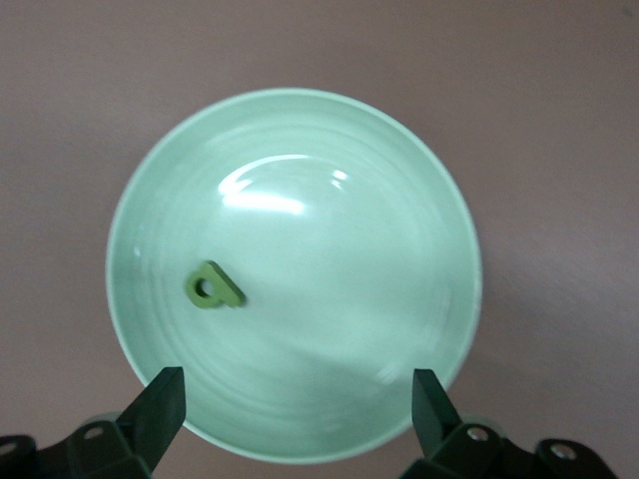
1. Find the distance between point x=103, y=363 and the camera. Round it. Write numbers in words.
Ten inches
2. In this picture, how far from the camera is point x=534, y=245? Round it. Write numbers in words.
Nine inches
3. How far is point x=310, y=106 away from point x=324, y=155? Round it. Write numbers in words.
One inch
